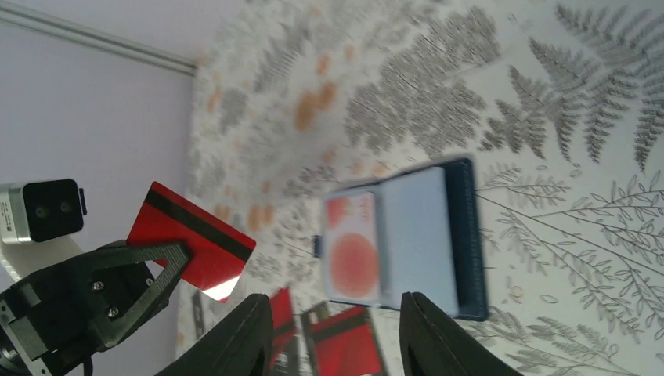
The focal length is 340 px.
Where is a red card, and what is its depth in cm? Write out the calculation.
Position in the image: (171, 221)
Endpoints: (139, 212), (240, 273)
Size in the image = √((240 - 139)² + (273 - 212)²) = 118 px
Actual size ≈ 8.4 cm
Distance from the camera = focal length · actual size / size in the image = 340 · 8.4 / 118 = 24.2 cm
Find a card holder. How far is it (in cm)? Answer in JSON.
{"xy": [460, 176], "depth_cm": 22.3}
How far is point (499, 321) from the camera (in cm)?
19.8
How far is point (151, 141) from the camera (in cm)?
75.0
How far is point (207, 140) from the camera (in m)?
0.67
